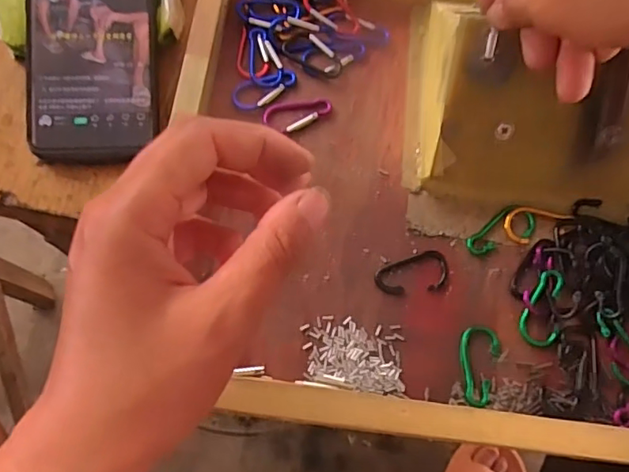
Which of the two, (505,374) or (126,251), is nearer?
(126,251)

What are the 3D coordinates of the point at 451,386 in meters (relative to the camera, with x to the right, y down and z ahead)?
(0.075, 0.083, 0.302)

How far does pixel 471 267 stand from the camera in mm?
327

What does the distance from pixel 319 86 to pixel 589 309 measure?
21.4 cm

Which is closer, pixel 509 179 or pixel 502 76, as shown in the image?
pixel 502 76

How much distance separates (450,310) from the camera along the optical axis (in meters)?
0.317

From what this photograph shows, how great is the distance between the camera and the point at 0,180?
340mm

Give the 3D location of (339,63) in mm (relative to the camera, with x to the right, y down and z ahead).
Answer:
(16, -114, 361)

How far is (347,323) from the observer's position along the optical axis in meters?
0.310

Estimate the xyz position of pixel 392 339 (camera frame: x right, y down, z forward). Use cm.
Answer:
(4.4, 5.8, 30.8)

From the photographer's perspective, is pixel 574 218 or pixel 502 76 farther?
pixel 574 218

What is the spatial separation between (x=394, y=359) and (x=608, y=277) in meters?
0.131

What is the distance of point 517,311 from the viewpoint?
318mm

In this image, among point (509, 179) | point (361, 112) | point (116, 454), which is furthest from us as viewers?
point (361, 112)

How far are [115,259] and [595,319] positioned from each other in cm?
26.7

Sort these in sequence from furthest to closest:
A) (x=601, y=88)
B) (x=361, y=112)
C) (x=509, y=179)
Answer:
1. (x=361, y=112)
2. (x=509, y=179)
3. (x=601, y=88)

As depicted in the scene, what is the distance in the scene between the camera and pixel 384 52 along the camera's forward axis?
1.229 feet

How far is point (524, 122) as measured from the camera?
30.2 cm

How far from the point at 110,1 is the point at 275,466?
0.618m

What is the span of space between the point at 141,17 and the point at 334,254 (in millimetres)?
197

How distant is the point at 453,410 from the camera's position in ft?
0.897

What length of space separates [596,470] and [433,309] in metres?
0.329

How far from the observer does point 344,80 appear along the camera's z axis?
36.6cm
